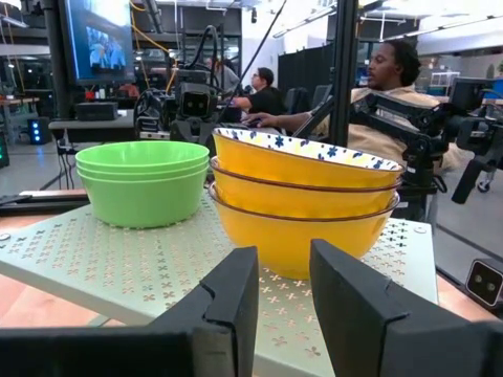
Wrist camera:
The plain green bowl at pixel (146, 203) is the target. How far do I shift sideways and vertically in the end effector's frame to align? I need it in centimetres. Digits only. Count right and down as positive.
[-9.4, 4.9]
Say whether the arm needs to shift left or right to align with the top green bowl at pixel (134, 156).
left
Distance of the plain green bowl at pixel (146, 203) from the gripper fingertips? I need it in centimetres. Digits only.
19.4
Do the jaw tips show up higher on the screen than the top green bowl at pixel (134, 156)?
no
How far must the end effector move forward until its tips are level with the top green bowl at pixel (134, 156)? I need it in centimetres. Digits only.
25.8
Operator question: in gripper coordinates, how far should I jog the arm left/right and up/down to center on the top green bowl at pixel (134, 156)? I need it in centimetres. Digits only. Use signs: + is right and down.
[-13.3, 3.3]
